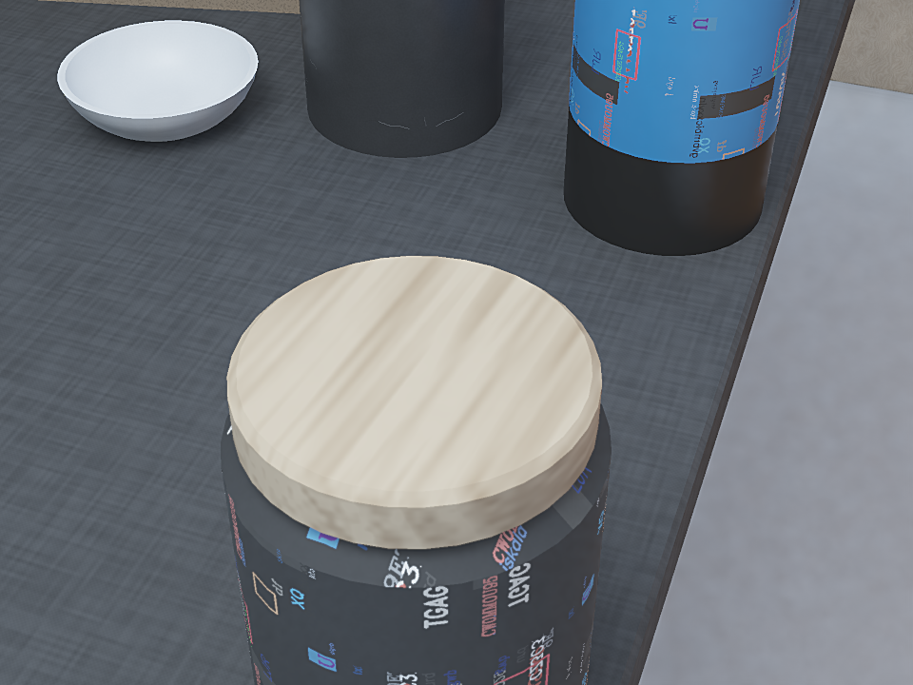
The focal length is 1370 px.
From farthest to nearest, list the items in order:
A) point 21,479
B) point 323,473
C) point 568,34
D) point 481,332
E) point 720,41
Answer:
point 568,34, point 720,41, point 21,479, point 481,332, point 323,473

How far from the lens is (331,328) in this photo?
277mm

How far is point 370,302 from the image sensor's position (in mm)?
283

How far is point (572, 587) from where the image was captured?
0.275 meters

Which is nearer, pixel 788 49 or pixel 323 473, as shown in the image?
pixel 323 473

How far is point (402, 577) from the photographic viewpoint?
0.826ft

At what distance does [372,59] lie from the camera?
52.2 centimetres

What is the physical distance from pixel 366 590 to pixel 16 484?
195 millimetres

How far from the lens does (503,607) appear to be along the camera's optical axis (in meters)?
0.261

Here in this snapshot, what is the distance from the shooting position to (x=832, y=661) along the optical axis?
1.170 m

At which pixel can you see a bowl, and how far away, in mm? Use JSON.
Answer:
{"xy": [159, 78], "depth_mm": 586}

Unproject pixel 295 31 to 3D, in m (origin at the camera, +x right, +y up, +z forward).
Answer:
(-0.074, 0.142, 0.629)

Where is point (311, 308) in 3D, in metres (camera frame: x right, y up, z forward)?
(-0.030, 0.007, 0.282)

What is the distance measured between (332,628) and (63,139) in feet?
1.155

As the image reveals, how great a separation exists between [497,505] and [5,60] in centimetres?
44.4

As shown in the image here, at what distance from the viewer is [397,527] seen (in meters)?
0.246

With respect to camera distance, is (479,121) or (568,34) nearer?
(479,121)

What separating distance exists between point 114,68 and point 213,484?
242 mm
